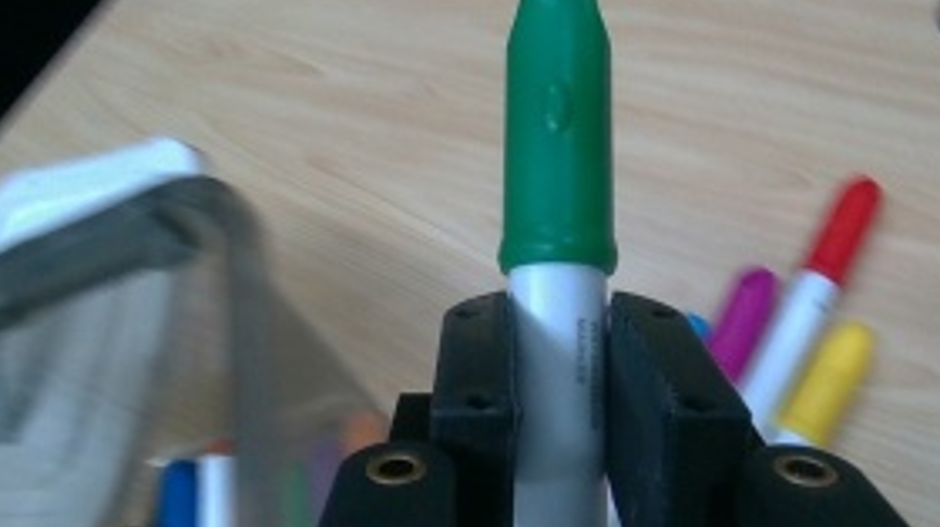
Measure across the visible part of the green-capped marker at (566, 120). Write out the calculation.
Actual size ≈ 1.4 cm
Edge pixels: (508, 120), (609, 120)
Size in pixels = 609 - 508 = 101 px
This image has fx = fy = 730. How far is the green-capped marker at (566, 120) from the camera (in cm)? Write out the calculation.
Distance = focal length × actual size / size in pixels = 730 × 1.4 / 101 = 10.1 cm
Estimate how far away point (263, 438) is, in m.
0.173
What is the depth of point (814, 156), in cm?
29.9
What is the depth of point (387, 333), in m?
0.328
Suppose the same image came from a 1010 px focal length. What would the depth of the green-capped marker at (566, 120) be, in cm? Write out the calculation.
Distance = focal length × actual size / size in pixels = 1010 × 1.4 / 101 = 14.0 cm
